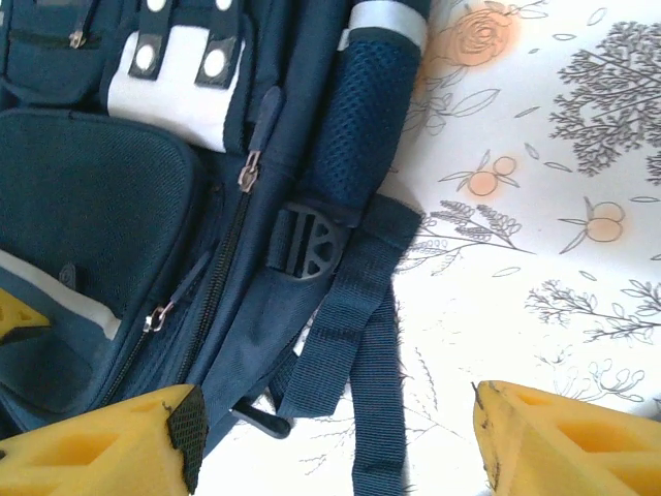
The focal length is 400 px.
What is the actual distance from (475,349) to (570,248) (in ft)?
0.177

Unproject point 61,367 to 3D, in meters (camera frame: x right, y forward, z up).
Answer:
(-0.140, 0.205, -0.062)

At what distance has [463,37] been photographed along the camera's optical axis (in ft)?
0.596

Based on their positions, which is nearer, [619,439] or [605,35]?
[619,439]

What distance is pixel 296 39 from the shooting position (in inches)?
7.17

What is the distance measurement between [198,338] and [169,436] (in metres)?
0.109

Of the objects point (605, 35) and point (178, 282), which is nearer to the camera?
point (605, 35)

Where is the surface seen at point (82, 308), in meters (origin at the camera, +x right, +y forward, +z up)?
(-0.129, 0.205, -0.031)

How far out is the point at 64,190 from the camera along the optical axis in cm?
23.5

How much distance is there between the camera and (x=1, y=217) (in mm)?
263

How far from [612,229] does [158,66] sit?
232mm

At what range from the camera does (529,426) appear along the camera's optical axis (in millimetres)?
69

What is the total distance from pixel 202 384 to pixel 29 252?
0.151 metres

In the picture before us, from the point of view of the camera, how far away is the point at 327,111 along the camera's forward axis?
0.168m

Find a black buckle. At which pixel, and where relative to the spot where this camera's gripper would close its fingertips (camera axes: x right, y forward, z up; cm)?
[310, 240], offset (-1.0, 6.7, 3.9)

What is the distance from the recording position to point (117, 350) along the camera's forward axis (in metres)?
0.188

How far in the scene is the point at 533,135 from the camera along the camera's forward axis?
16.2 centimetres

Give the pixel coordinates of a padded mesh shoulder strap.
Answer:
(366, 124)

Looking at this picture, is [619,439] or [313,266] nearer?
[619,439]
